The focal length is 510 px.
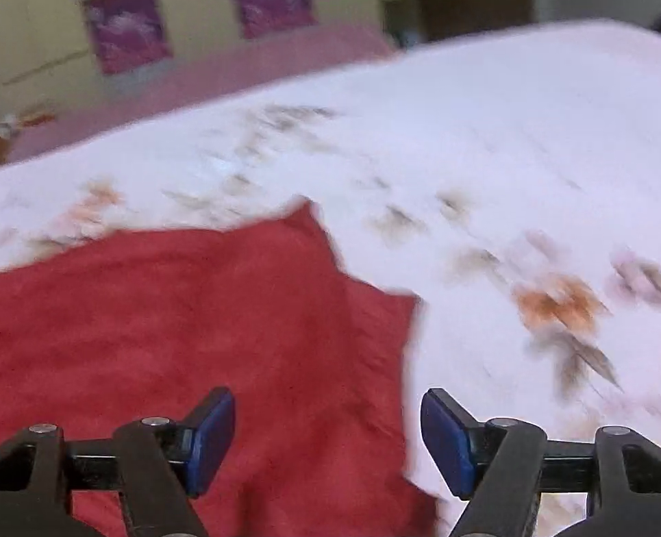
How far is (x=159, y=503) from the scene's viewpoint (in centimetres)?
6.7

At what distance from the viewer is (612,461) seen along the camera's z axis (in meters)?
0.074

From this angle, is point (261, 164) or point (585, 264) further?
point (261, 164)

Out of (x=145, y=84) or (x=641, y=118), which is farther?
(x=145, y=84)

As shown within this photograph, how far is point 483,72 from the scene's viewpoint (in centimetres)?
65.0

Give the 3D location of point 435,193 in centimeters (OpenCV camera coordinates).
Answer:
(8.9, -6.4, 42.7)

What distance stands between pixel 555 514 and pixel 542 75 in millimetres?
592

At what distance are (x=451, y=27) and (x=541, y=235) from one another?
2.965 m

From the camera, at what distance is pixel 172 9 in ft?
7.078

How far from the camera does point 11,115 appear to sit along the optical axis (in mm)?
2173

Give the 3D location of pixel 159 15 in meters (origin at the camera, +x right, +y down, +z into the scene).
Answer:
(-0.819, -1.217, 2.161)

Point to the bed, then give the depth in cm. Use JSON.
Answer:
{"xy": [637, 159], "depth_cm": 41.8}

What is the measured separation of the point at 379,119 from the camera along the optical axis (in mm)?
571

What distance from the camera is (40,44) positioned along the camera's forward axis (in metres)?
2.092

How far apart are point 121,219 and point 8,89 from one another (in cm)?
239.2

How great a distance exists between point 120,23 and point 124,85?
1.053 feet

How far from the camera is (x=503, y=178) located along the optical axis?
42.8 cm
